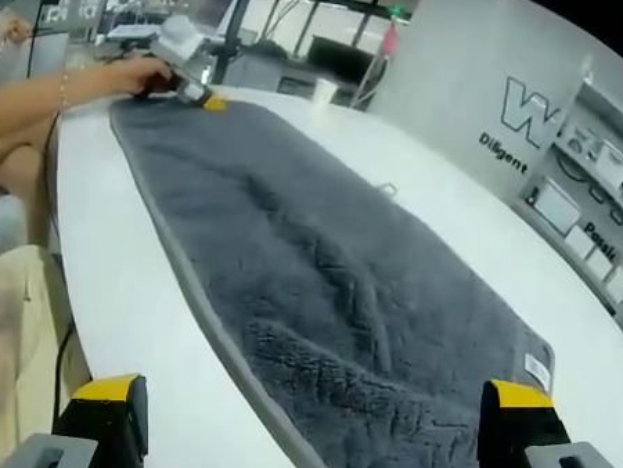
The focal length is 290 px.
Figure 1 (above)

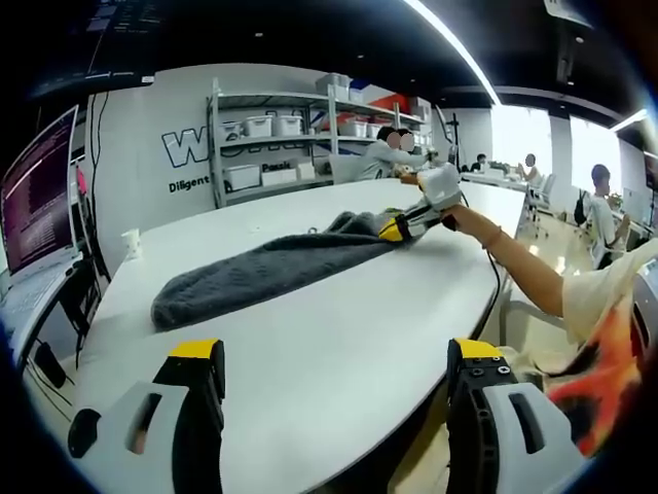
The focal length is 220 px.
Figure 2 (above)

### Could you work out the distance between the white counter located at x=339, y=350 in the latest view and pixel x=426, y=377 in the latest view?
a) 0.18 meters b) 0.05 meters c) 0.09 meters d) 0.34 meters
c

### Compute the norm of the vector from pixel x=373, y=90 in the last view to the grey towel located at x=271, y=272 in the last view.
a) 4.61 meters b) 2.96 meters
a

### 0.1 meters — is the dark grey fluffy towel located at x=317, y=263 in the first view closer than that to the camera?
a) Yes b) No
b

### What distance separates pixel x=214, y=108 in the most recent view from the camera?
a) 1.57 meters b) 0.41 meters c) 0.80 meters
a

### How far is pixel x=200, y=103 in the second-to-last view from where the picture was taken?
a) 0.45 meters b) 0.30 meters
a

